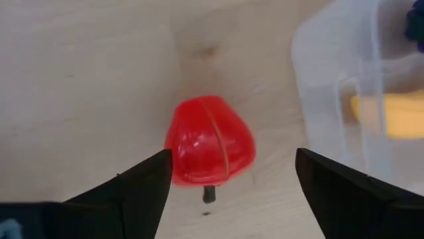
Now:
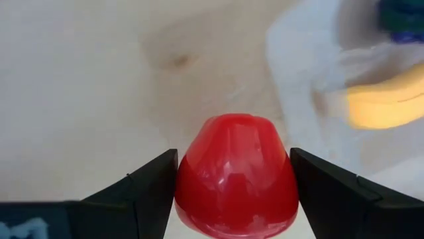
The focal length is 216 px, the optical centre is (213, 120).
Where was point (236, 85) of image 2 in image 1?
[259, 82]
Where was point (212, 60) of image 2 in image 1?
[238, 54]
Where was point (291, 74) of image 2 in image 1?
[316, 77]
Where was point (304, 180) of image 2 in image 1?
on the gripper
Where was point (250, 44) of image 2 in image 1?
[277, 42]
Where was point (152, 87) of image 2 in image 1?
[174, 75]
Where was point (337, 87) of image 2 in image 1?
[363, 96]
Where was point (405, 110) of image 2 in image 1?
out of view
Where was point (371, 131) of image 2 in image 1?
[397, 147]
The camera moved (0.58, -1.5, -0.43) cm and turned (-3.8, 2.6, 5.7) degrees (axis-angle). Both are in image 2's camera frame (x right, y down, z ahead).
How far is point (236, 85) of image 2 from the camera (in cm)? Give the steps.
In image 1: (259, 82)
Lens distortion: small
Corrected for the turn = (259, 82) rotated by (3.8, -2.6, -5.7) degrees = (245, 63)
Disparity in y = 63 - 85 = -22 px
Pixels from centre = 63 - 120 = -57 px
Depth = (focal length × move down - pixels from centre × move ahead) / disparity = (216 × (-1.5) - (-57) × (-0.43)) / (-22) = (-324 - 24.51) / (-22) = -348.51 / (-22) = 15.8 cm
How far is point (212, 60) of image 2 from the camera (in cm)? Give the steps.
In image 1: (238, 54)
Lens distortion: small
Corrected for the turn = (238, 54) rotated by (3.8, -2.6, -5.7) degrees = (221, 37)
Disparity in y = 37 - 60 = -23 px
Pixels from centre = 37 - 120 = -83 px
Depth = (focal length × move down - pixels from centre × move ahead) / disparity = (216 × (-1.5) - (-83) × (-0.43)) / (-23) = (-324 - 35.69) / (-23) = -359.69 / (-23) = 15.6 cm
